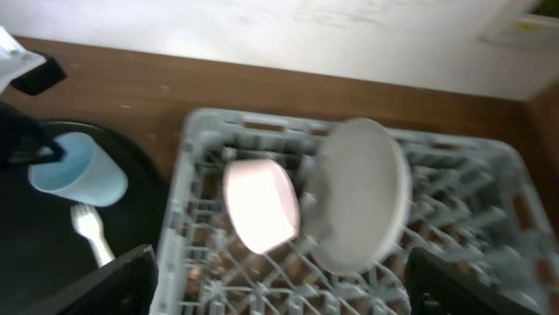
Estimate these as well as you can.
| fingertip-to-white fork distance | 385 mm |
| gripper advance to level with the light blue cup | 213 mm |
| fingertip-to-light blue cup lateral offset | Left 226 mm |
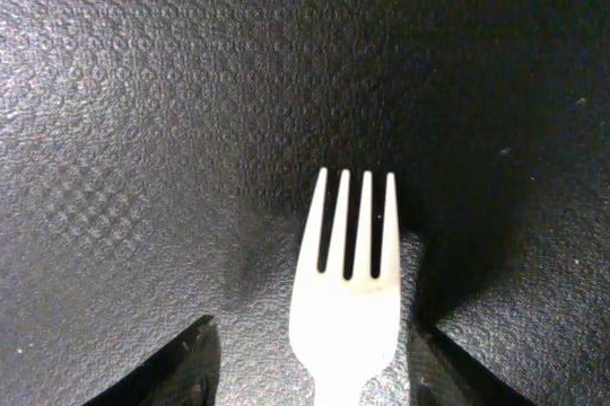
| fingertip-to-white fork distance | 23 mm |
